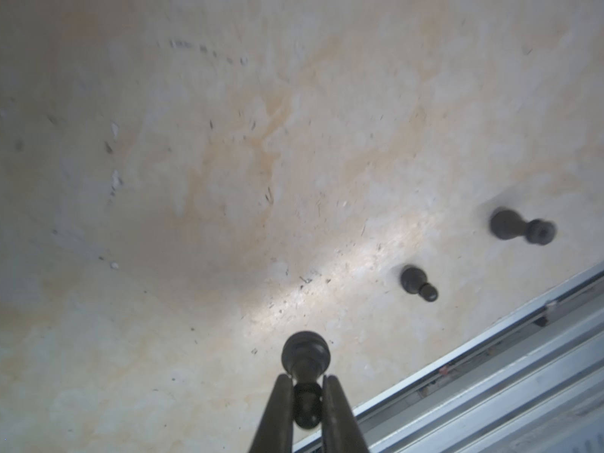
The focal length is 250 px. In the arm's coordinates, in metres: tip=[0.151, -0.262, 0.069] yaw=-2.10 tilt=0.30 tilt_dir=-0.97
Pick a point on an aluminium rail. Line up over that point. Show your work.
Aluminium rail: pixel (516, 372)
Spot straight below the gripper: (297, 379)
Offset right in the image ≈ 0.163 m
Offset up in the image ≈ -0.057 m (as if seen from straight overhead; perspective puts the point's pixel above the landing spot)
Image right, in the arm's axes = (cos(yaw), sin(yaw)) = (cos(-2.10), sin(-2.10)) = (-0.505, -0.863)
Image up, in the arm's axes = (-sin(yaw), cos(yaw)) = (0.863, -0.505)
Move = offset right · image right + offset up · image up = 0.163 · (-0.505, -0.863) + (-0.057) · (0.863, -0.505) = (-0.132, -0.112) m
Target = tip + move = (0.151, -0.262) + (-0.132, -0.112) = (0.019, -0.374) m
Length of the move = √((-0.132)² + (-0.112)²) = 0.173 m
Lined up before moving (within 0.02 m)? 0.173 ≥ 0.02, so no
